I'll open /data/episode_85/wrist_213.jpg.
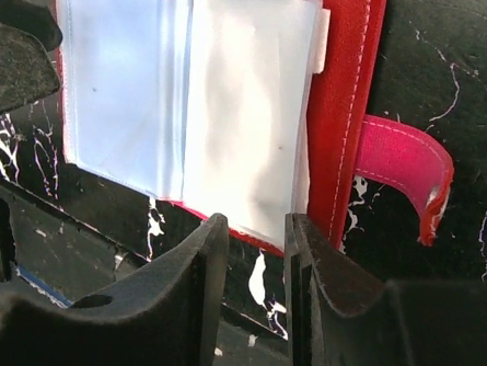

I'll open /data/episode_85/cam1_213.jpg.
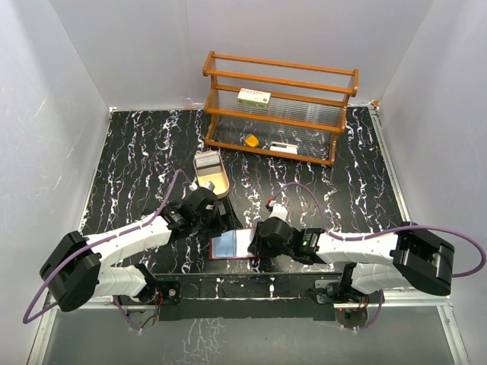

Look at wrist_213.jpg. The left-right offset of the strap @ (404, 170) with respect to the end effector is 5 centimetres right.
